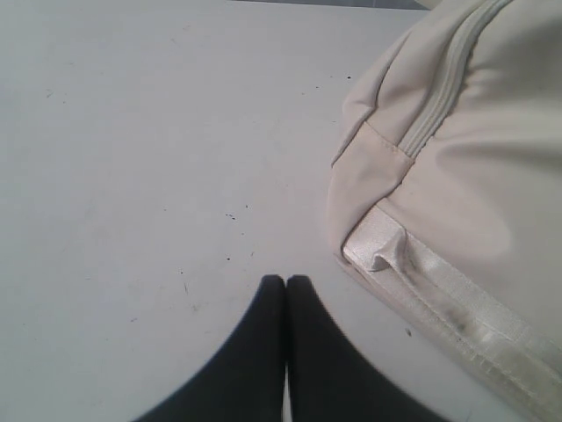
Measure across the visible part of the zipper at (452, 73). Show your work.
Actual size ≈ 1.4 cm
Edge pixels: (439, 66), (462, 79)
Apparent size = √((462 - 439)² + (79 - 66)²) = 26 px
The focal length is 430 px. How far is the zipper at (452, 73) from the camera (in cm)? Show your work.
Distance from the camera = focal length · actual size / apparent size = 430 · 1.4 / 26 = 23.2 cm
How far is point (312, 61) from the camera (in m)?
0.51
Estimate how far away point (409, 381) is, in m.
0.23
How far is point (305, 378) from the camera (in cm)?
7.1
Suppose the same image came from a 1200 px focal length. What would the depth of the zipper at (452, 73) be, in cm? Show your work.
Distance from the camera = focal length · actual size / apparent size = 1200 · 1.4 / 26 = 64.6 cm
